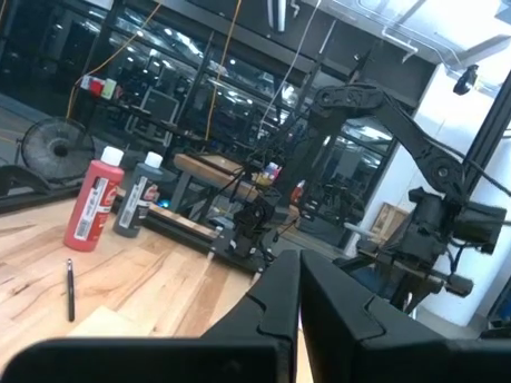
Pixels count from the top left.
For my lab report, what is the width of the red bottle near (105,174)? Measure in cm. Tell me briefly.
Maybe 5 centimeters.
